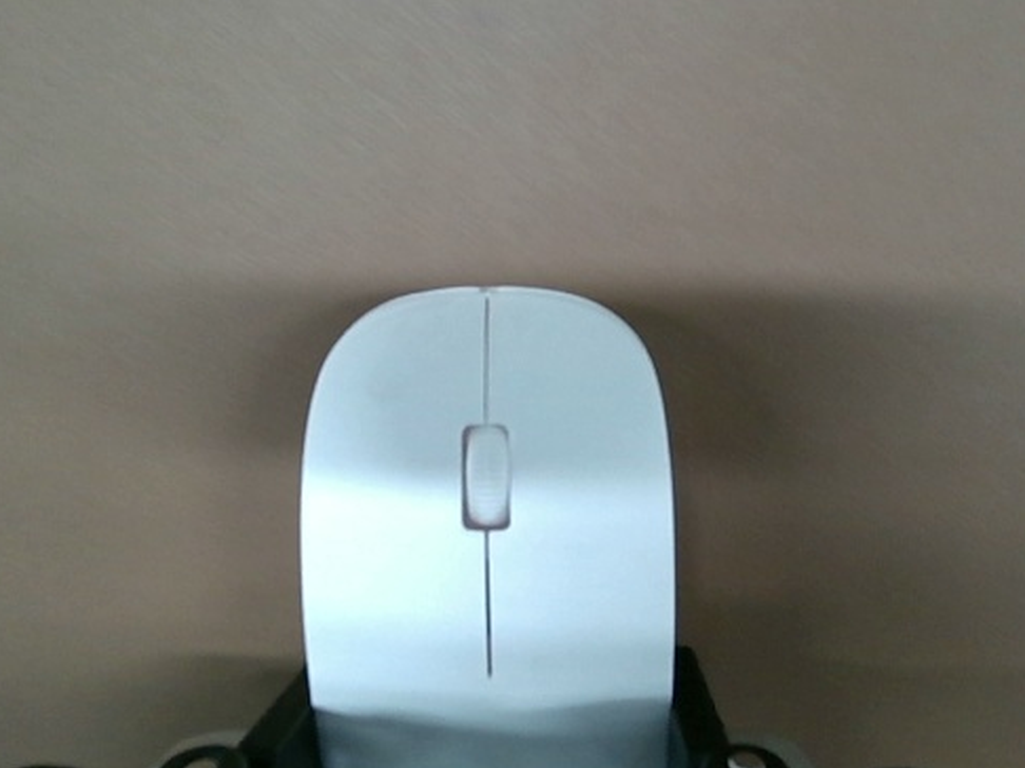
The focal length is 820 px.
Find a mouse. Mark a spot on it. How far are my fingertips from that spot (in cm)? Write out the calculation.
Where the fingertips would meet: pixel (501, 687), depth ~ 16.4 cm
Mouse: pixel (492, 602), depth ~ 12.5 cm
Ahead = object depth - fingertip depth = 12.5 - 16.4 = -3.9 cm
Right of the fingertips ~ 0.1 cm
Down from the fingertips ~ -2.8 cm
Straight-line distance = sqrt(ahead**2 + right**2 + down**2) = sqrt((-3.9)**2 + 0.1**2 + (-2.8)**2) = 4.8 cm
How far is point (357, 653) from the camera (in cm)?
12.7
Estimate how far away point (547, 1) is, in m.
0.127
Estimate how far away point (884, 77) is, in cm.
13.0
